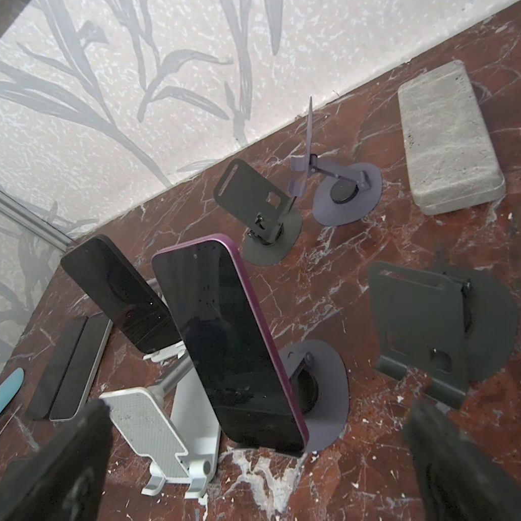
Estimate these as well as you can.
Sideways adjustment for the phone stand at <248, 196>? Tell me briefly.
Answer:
Just about 11 mm left.
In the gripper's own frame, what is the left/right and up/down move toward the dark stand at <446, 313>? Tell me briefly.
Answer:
It's 110 mm right and 45 mm down.
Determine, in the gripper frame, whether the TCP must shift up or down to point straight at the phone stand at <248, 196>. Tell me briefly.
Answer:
Move the gripper down.
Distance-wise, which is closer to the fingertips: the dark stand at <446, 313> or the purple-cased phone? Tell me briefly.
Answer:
My pick is the purple-cased phone.
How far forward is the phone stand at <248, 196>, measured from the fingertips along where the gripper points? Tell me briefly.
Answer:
Still 282 mm.
